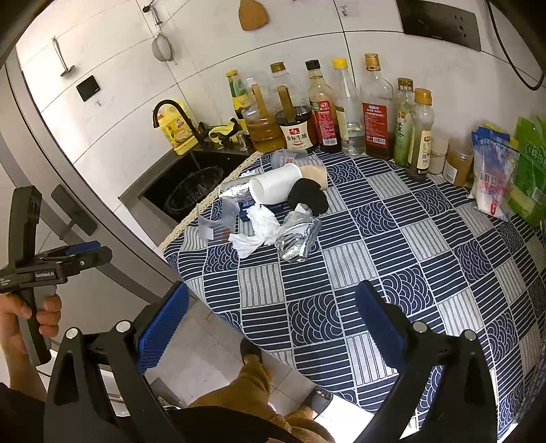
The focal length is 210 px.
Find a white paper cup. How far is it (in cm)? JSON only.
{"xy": [270, 188], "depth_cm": 37.4}
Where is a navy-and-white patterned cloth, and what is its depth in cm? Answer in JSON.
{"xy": [307, 325], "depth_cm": 27.1}
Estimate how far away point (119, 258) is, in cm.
83.4
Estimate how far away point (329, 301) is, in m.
0.28
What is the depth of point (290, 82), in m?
0.41
